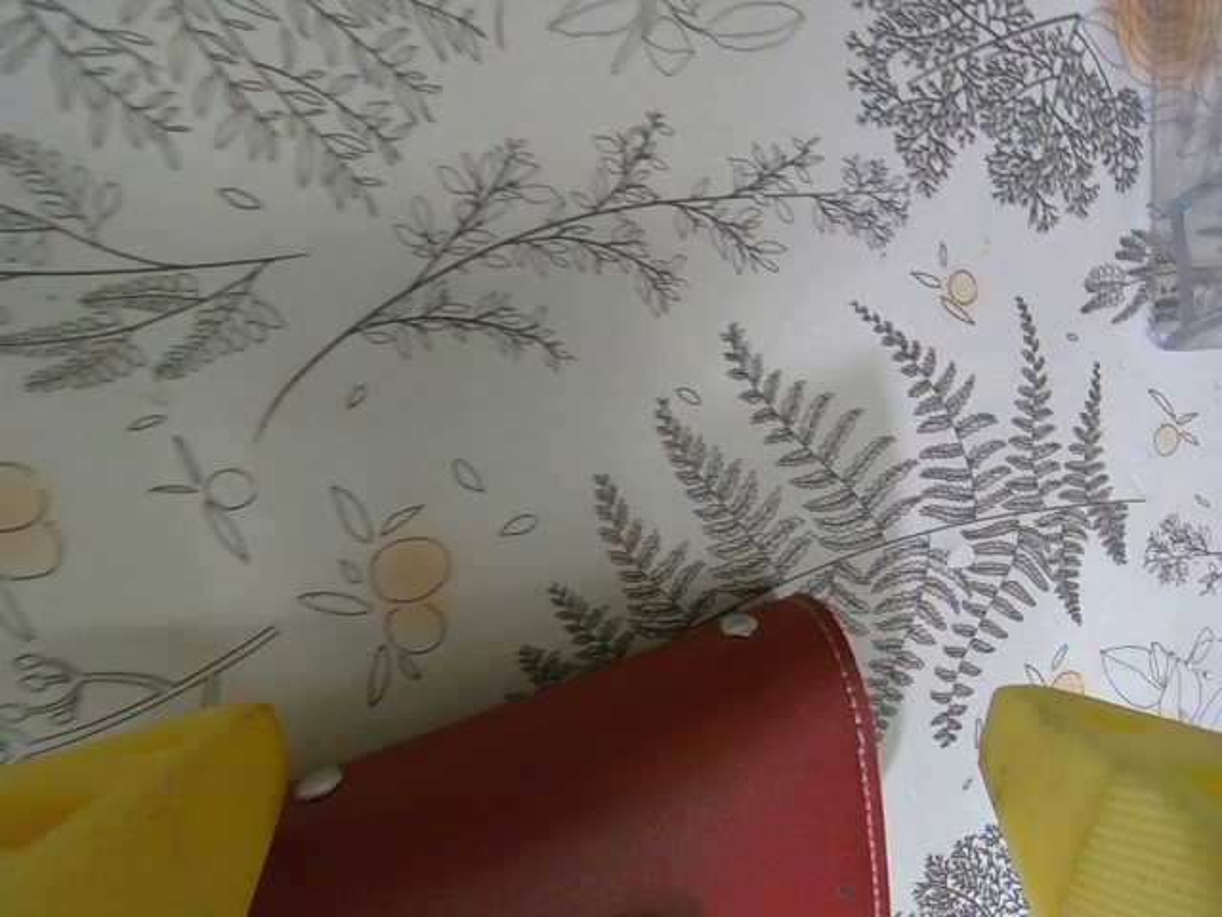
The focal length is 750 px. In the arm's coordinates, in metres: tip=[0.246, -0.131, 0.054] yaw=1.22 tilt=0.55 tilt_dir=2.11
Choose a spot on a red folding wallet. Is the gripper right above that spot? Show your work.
Red folding wallet: at (694, 778)
Going straight down, the gripper lands at: (547, 645)
Error right in the picture ≈ 0.017 m
Error up in the picture ≈ -0.016 m
Picture right, in the arm's axes = (cos(yaw), sin(yaw)) = (cos(1.22), sin(1.22)) = (0.344, 0.939)
Picture up, in the arm's axes = (-sin(yaw), cos(yaw)) = (-0.939, 0.344)
Move = error right × picture right + error up × picture up = 0.017 × (0.344, 0.939) + (-0.016) × (-0.939, 0.344) = (0.021, 0.010) m
Goal = tip + move = (0.246, -0.131) + (0.021, 0.010) = (0.267, -0.121) m
Distance to move = √(0.021² + 0.010²) = 0.023 m
Lined up (within 0.02 m)? 0.023 ≥ 0.02, so no
